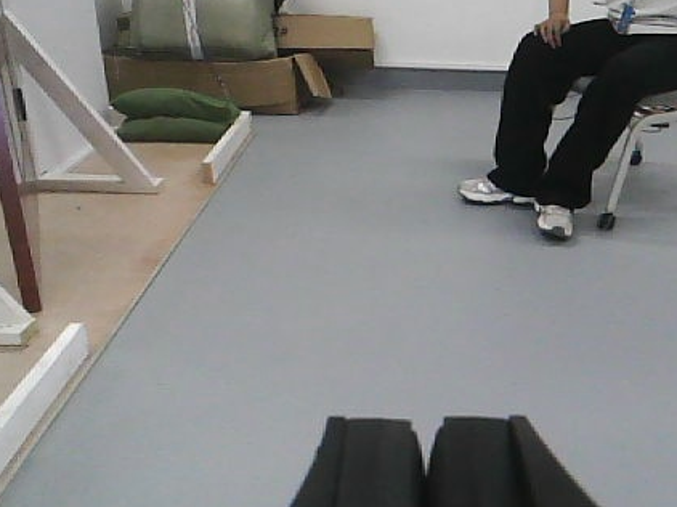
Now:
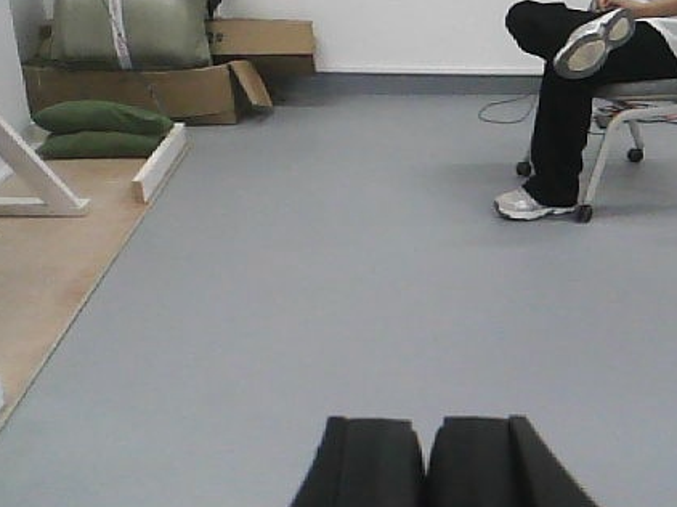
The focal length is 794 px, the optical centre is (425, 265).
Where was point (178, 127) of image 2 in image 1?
[245, 115]
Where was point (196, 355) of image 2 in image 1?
[259, 320]
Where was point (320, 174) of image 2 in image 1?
[376, 162]
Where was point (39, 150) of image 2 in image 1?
[117, 131]
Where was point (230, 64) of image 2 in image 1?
[293, 57]
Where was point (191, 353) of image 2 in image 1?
[254, 319]
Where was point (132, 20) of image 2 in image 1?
[204, 13]
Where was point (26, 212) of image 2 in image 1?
[105, 188]
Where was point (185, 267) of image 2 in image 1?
[249, 242]
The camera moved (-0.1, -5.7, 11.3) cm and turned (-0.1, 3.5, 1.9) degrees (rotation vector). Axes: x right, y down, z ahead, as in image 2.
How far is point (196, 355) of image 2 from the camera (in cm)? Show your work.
Same point in image 1: (259, 320)
Lens distortion: small
With the camera's turn undone = (259, 320) rotated by (0.1, -3.5, -1.9) degrees = (210, 326)
Disparity in y = 326 - 355 = -29 px
Pixels from centre = 326 - 265 = 61 px
Depth = (focal length * move down - pixels from centre * move ahead) / disparity = (794 * (-5.7) - 61 * 11.3) / (-29) = (-4525.8 - 689.3) / (-29) = -5215.1 / (-29) = 179.8 cm
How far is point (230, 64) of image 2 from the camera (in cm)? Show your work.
Same point in image 1: (293, 57)
Lens distortion: small
With the camera's turn undone = (293, 57) rotated by (0.1, -3.5, -1.9) degrees = (236, 58)
Disparity in x = 236 - 230 = 6 px, too small to triangulate
Estimated depth: about 335.0 cm
